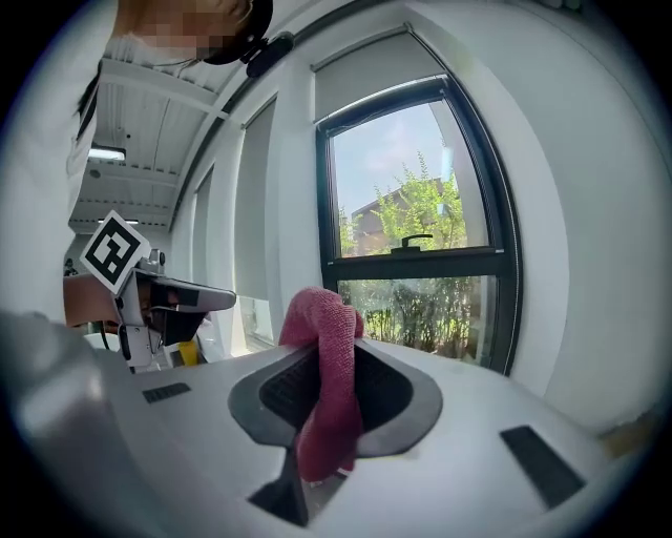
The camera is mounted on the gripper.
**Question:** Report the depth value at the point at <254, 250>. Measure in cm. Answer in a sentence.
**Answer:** The camera sees the point at <254, 250> at a depth of 89.7 cm.

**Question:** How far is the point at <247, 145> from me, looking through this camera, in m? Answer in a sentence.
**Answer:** The point at <247, 145> has a depth from the camera of 1.011 m.

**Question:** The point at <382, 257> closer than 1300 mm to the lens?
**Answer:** Yes.

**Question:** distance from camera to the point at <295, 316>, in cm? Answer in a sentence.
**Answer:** The distance from the camera to the point at <295, 316> is 11.1 cm.

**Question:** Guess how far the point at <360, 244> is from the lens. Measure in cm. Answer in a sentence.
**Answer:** The depth of the point at <360, 244> is 75.5 cm.

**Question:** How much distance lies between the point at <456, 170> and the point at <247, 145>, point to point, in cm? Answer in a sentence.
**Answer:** Measured in 3D, the distance from the point at <456, 170> to the point at <247, 145> is 146.3 cm.

